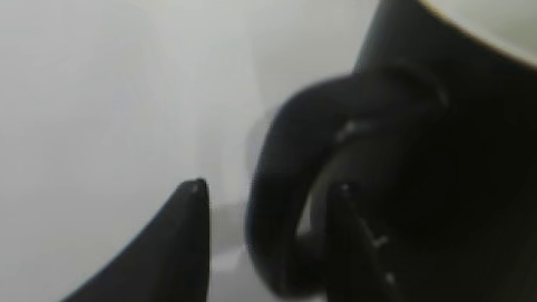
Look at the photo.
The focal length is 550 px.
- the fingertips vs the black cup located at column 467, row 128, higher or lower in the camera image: lower
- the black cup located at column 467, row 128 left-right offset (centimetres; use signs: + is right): 3.5
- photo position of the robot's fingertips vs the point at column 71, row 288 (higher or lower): higher
